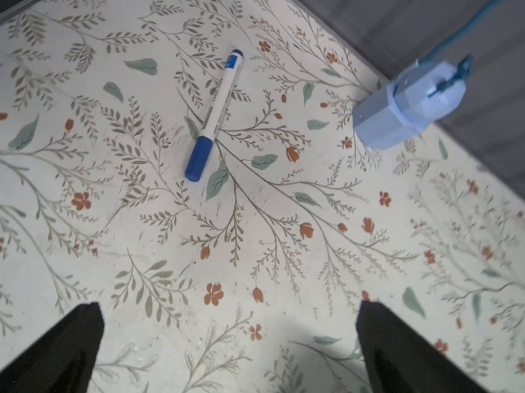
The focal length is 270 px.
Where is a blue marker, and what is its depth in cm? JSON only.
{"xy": [197, 161], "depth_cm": 24.1}
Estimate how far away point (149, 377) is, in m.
0.19
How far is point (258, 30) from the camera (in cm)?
32.8
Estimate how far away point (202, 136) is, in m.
0.25
